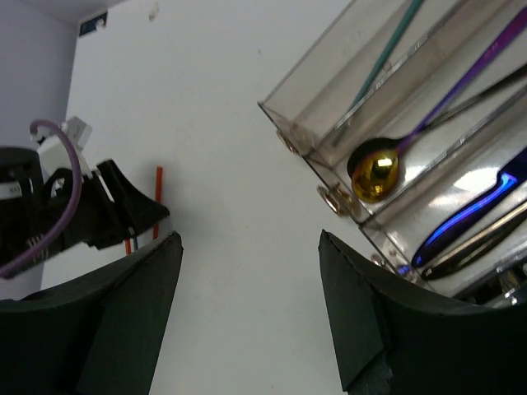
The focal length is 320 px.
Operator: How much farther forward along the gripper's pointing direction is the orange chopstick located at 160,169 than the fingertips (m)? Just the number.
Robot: 0.270
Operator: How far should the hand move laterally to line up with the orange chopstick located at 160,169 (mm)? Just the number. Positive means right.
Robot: -155
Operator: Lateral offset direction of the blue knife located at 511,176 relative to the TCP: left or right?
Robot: right
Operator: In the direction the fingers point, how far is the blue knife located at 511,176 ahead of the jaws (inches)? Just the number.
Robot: 3.8
